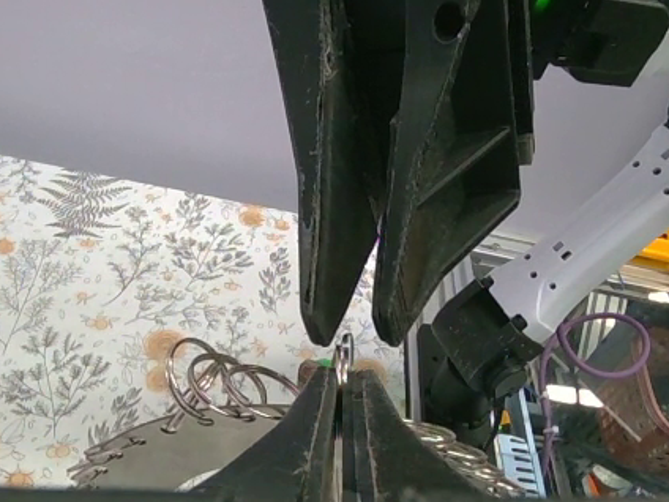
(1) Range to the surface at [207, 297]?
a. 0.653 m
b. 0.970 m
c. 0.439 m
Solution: a. 0.653 m
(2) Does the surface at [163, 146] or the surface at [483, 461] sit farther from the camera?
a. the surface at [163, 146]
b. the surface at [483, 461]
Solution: a. the surface at [163, 146]
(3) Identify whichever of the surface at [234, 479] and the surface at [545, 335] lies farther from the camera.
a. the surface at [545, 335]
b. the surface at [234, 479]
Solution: a. the surface at [545, 335]
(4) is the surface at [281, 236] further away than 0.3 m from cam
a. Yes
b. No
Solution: a. Yes
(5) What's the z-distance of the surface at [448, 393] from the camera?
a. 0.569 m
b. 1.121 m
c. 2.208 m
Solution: a. 0.569 m
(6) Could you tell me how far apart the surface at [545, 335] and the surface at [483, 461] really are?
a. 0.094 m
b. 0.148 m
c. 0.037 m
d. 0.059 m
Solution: b. 0.148 m
